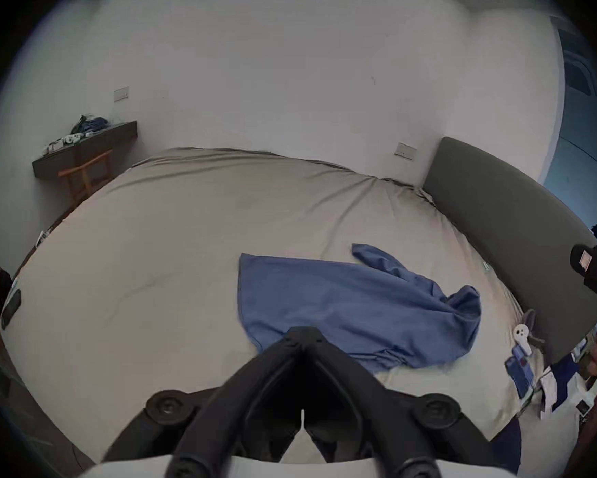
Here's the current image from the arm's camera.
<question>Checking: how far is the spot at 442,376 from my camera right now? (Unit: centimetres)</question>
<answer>26.1 centimetres</answer>
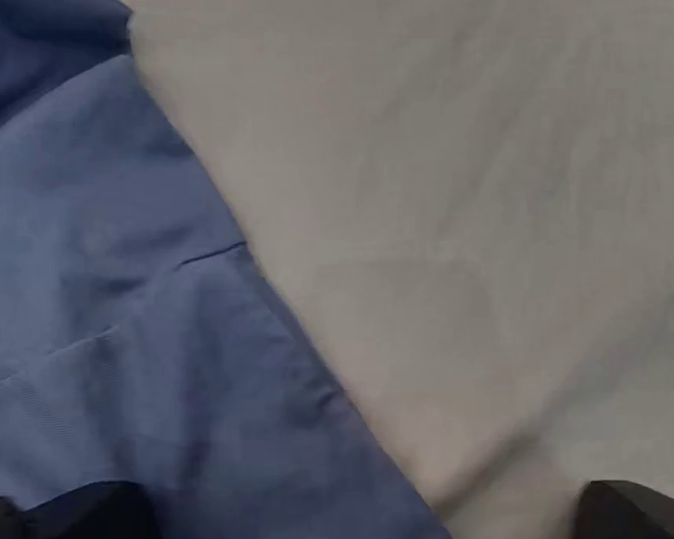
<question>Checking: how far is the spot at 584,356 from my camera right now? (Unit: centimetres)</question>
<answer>10.5 centimetres</answer>
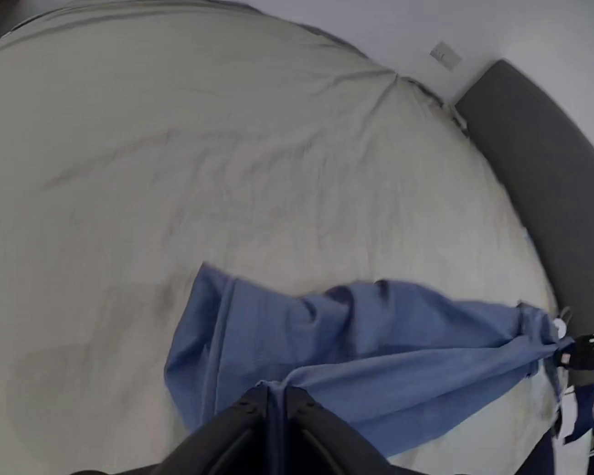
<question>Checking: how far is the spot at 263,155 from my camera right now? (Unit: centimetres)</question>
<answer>29.2 centimetres</answer>
